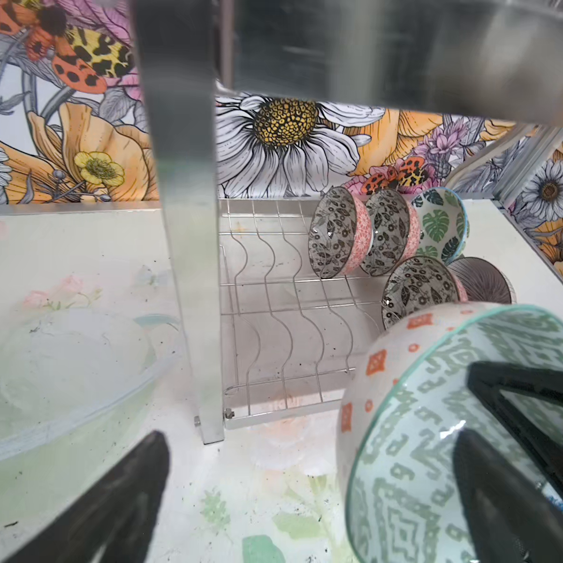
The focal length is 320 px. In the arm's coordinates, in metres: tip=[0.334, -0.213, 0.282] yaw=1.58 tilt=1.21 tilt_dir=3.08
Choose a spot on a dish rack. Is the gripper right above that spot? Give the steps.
Dish rack: at (278, 301)
Where the gripper would land: (251, 537)
Gap right in the image ≈ 0.004 m
Gap up in the image ≈ 0.216 m
Image right, in the arm's axes = (cos(yaw), sin(yaw)) = (cos(1.58), sin(1.58)) = (-0.009, 1.000)
Image up, in the arm's axes = (-sin(yaw), cos(yaw)) = (-1.000, -0.009)
Move = gap right · image right + gap up · image up = 0.004 · (-0.009, 1.000) + 0.216 · (-1.000, -0.009) = (-0.216, 0.002) m
Target = tip + move = (0.334, -0.213) + (-0.216, 0.002) = (0.118, -0.211) m
Length of the move = √((-0.216)² + 0.002²) = 0.216 m
Lined up (within 0.02 m)? 0.216 ≥ 0.02, so no
